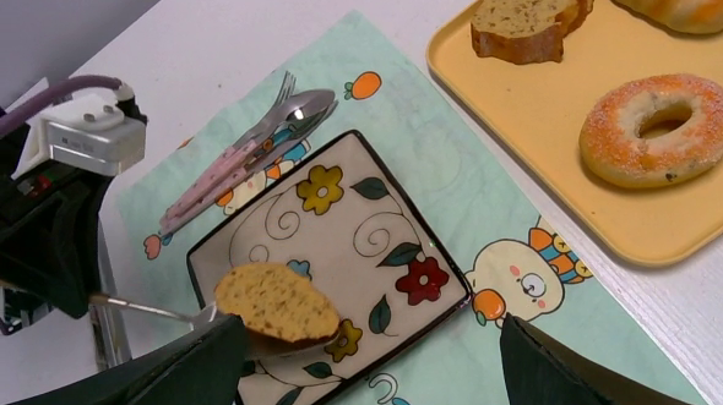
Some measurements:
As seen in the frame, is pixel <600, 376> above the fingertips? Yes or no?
No.
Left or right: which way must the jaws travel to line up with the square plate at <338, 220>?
Left.
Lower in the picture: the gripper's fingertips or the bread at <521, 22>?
The gripper's fingertips.
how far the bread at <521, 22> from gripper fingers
36.9 cm.
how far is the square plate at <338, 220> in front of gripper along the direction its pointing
22.6 cm.
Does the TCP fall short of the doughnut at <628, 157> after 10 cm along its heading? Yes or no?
Yes.
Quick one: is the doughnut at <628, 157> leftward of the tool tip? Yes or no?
No.
